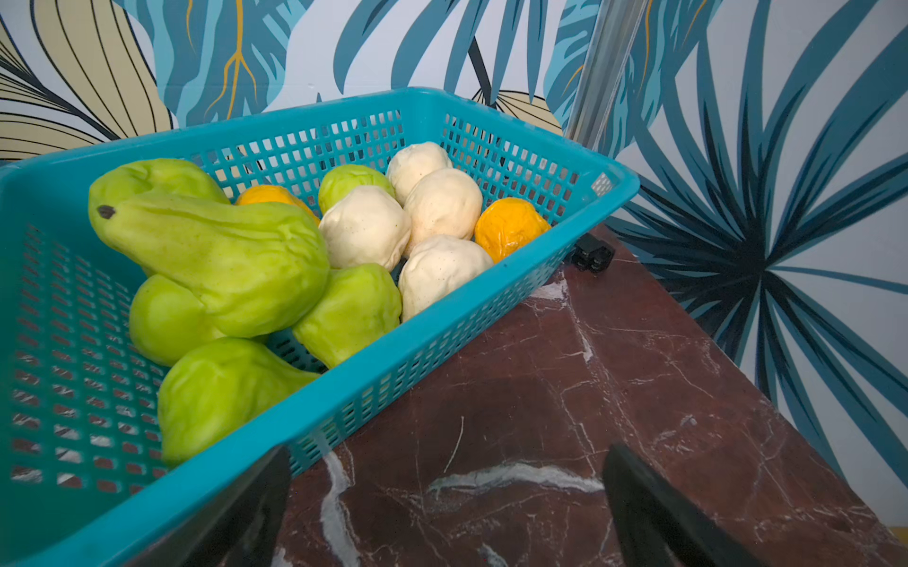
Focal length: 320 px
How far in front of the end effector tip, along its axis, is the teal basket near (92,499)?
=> Only counting the approach direction, the teal basket is forward of the fingertip plane by 0.007 meters.
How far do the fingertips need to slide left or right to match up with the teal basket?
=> The left/right gap between the gripper fingers and the teal basket measures 0.130 meters to the left.
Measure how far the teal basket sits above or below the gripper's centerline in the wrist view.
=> According to the wrist camera, the teal basket sits relative to the claw's center line at 0.031 meters down.
